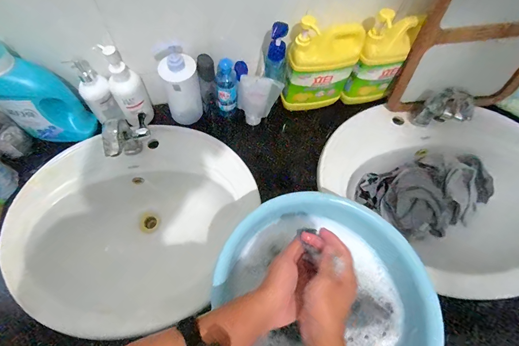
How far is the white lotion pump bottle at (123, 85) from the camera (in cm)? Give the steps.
Edges: (107, 45), (146, 124)
Real size ≈ 19.9 cm
Size in pixels = √((146 − 107)² + (124 − 45)²) = 88 px
Focal length ≈ 280 px
Distance from the camera = focal length × real size ÷ size in pixels = 280 × 19.9 ÷ 88 = 63.3 cm
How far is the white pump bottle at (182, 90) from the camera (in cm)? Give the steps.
Edges: (170, 46), (194, 123)
Real size ≈ 18.9 cm
Size in pixels = √((194 − 170)² + (123 − 46)²) = 81 px
Distance from the camera = focal length × real size ÷ size in pixels = 280 × 18.9 ÷ 81 = 65.3 cm
